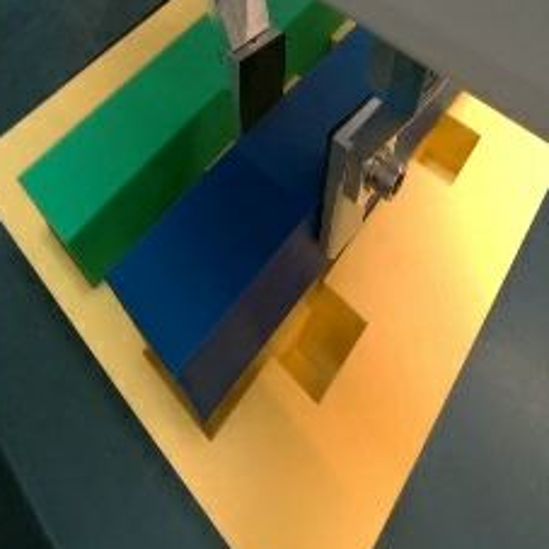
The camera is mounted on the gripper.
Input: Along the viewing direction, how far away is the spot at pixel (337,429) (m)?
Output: Roughly 0.137 m
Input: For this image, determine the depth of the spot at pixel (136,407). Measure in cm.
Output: Roughly 14.3 cm
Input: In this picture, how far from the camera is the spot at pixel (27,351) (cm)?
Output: Roughly 20.9 cm
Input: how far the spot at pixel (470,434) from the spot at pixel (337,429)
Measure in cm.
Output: Roughly 9.1 cm
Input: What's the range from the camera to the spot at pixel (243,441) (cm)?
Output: Roughly 13.7 cm
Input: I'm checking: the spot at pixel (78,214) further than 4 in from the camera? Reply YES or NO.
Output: YES
